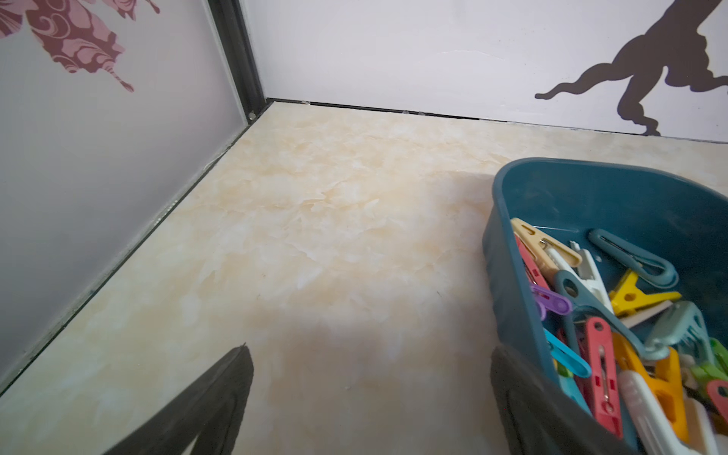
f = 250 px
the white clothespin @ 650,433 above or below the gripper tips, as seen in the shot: below
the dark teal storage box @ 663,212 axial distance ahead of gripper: 11 centimeters
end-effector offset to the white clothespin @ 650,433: 13 centimeters to the right, 5 centimeters down, 0 centimeters forward
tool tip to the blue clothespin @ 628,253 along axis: 11 centimeters
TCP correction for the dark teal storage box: 23 centimeters to the right, 1 centimeter up
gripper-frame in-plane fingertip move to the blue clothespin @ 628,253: 21 centimeters to the right, 3 centimeters down
